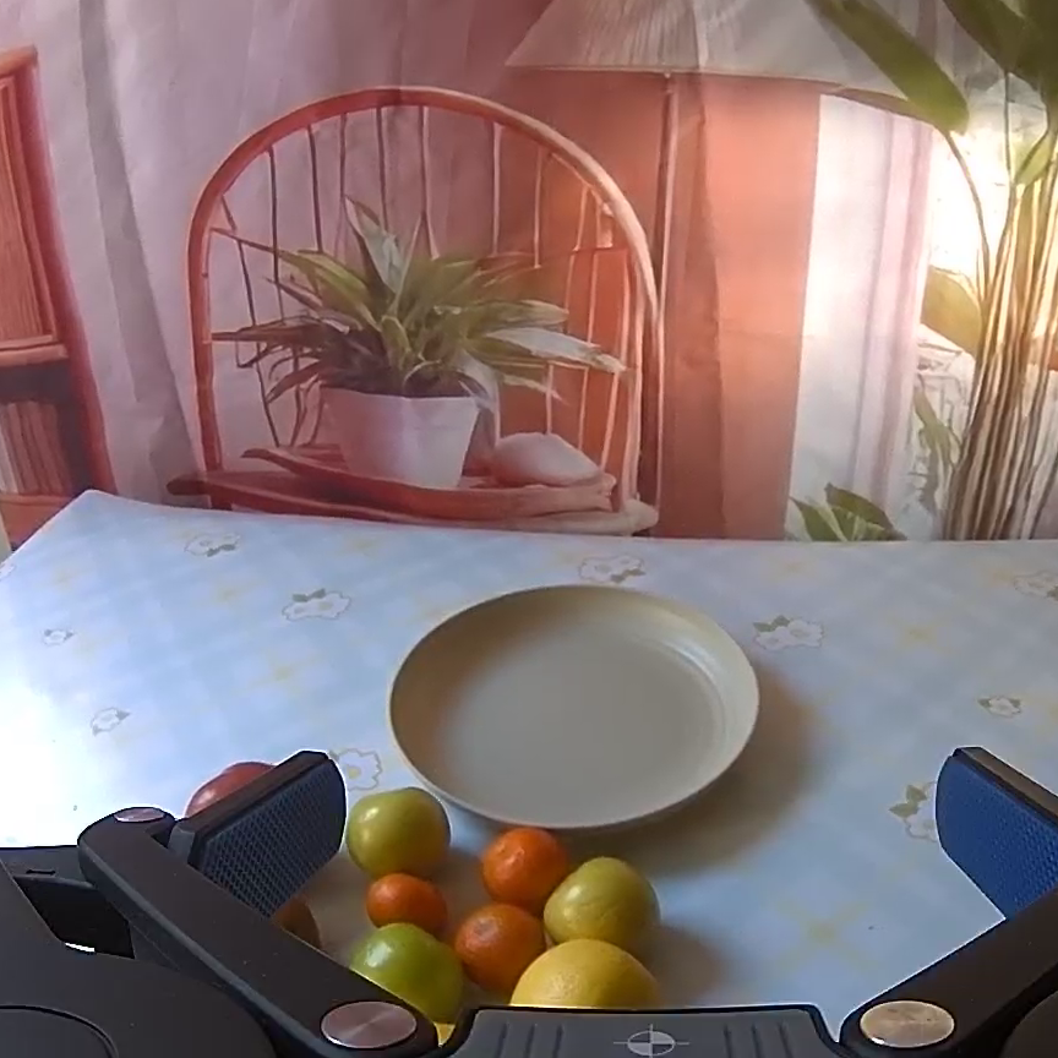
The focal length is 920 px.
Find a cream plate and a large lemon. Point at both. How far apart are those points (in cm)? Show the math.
Cream plate: at (549, 705), depth ≈ 50.3 cm
Large lemon: at (576, 971), depth ≈ 30.1 cm
Offset across the image ≈ 6.7 cm
Depth offset = 50.3 − 30.1 = 20.2 cm
Straight-line distance = √(offset across the image² + depth offset²) = √(6.7² + 20.2²) = 21.3 cm
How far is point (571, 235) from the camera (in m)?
0.67
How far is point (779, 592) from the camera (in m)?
0.61
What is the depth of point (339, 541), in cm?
66.2
